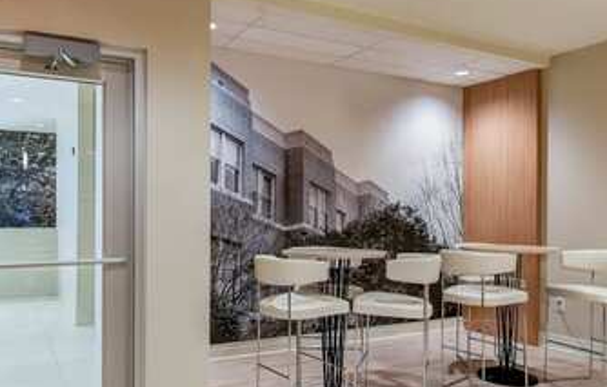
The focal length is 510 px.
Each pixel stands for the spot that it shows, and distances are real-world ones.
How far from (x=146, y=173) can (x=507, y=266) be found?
2667 millimetres

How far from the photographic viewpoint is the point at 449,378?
4.44 metres

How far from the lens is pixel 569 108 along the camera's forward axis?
18.7 feet

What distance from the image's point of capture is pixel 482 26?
500 cm

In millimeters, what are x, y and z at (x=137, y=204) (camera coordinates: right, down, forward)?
(-865, 57, 2527)

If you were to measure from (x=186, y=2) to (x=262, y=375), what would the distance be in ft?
10.1

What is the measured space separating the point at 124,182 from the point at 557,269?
475 cm

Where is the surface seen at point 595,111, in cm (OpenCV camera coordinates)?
(278, -79, 549)

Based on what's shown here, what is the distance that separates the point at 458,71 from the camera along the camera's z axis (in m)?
5.87

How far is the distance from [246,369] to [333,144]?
2.45 metres

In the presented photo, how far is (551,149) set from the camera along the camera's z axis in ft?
19.1

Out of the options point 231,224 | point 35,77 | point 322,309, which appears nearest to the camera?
point 35,77

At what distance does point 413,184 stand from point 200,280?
3.88 m

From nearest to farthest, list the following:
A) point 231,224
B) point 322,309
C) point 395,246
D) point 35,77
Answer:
point 35,77 < point 322,309 < point 231,224 < point 395,246

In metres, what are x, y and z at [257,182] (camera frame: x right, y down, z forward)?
(-0.48, -0.10, 4.90)

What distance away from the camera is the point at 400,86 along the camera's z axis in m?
6.05

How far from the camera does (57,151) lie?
7.97 ft

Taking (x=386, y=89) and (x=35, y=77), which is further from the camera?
(x=386, y=89)

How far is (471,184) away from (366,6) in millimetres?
2815

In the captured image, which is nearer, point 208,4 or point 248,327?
point 208,4

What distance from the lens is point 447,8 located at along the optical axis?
4.57 m

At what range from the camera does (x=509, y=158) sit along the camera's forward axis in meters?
6.01
